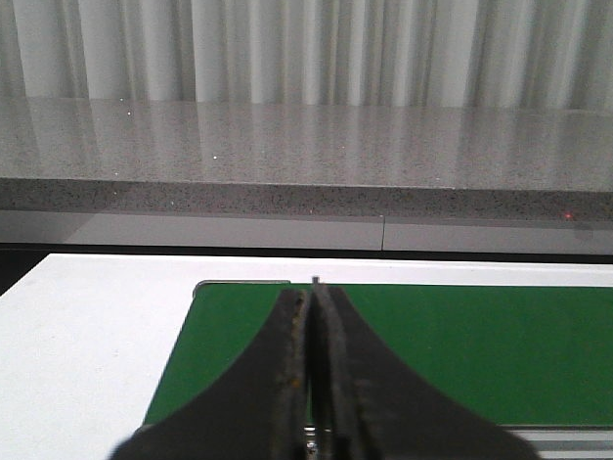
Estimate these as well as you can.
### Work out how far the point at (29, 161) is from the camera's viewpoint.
639 mm

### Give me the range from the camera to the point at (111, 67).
1065 mm

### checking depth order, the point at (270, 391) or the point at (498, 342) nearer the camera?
The point at (270, 391)

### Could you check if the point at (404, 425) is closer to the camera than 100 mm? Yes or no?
Yes

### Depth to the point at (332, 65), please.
1096 mm

